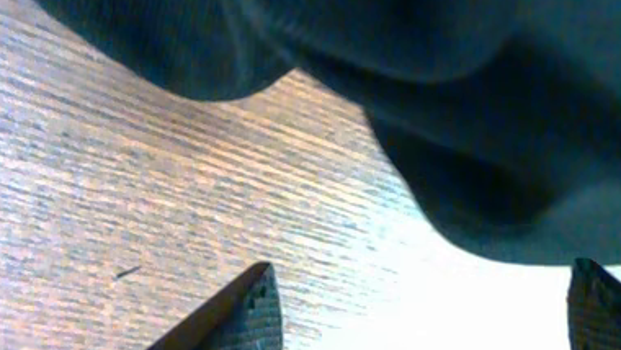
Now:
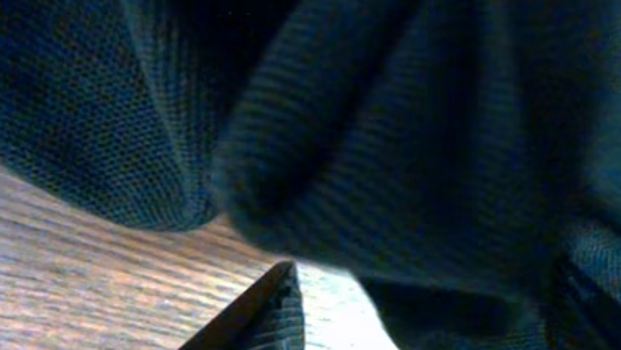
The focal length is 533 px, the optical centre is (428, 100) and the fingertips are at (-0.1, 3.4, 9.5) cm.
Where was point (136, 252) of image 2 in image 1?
[195, 140]
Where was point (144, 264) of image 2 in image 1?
[203, 150]
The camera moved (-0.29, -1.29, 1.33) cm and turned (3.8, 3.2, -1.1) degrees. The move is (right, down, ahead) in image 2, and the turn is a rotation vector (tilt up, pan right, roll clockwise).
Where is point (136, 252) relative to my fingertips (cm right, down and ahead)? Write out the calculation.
In image 1: (195, 140)
Lens distortion: small
Corrected for the turn = (195, 140) rotated by (-3.8, -3.2, 1.1) degrees = (156, 172)
Disparity in y = 172 - 252 = -80 px
Pixels from centre = 172 - 100 = 72 px
Depth = (focal length * move down - pixels from centre * move ahead) / disparity = (533 * (-1.29) - 72 * 1.33) / (-80) = (-687.57 - 95.76) / (-80) = -783.33 / (-80) = 9.8 cm
Right of the camera = (x - centre x) * depth / focal length = (136 - 428) * 9.8 / 533 = -5.4 cm
Down from the camera = (y - centre y) * depth / focal length = (252 - 100) * 9.8 / 533 = 2.8 cm
Offset = (right, down, depth) - fingertips = (-5.4, 2.8, 9.8) - (-0.1, 3.4, 9.5) = (-5.3, -0.6, 0.3) cm
Would closing now pinch that exact spot? no
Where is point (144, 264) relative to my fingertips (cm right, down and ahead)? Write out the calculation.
In image 1: (203, 150)
Lens distortion: small
Corrected for the turn = (203, 150) rotated by (-3.8, -3.2, 1.1) degrees = (164, 183)
Disparity in y = 183 - 264 = -81 px
Pixels from centre = 183 - 100 = 83 px
Depth = (focal length * move down - pixels from centre * move ahead) / disparity = (533 * (-1.29) - 83 * 1.33) / (-81) = (-687.57 - 110.39) / (-81) = -797.96 / (-81) = 9.9 cm
Right of the camera = (x - centre x) * depth / focal length = (144 - 428) * 9.9 / 533 = -5.3 cm
Down from the camera = (y - centre y) * depth / focal length = (264 - 100) * 9.9 / 533 = 3.0 cm
Offset = (right, down, depth) - fingertips = (-5.3, 3.0, 9.9) - (-0.1, 3.4, 9.5) = (-5.2, -0.4, 0.4) cm
Would closing now pinch that exact spot? no
